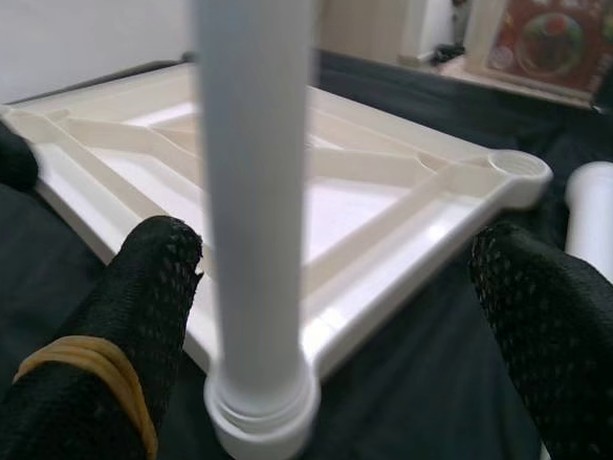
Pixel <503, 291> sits 8.7 cm from the camera.
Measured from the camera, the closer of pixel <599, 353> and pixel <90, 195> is pixel <599, 353>.
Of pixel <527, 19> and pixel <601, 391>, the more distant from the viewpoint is pixel <527, 19>.
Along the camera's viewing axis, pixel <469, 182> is 39.7 cm out.
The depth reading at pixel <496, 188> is 38.1 cm.
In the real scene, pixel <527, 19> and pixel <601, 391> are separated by 80.2 cm, point to point.
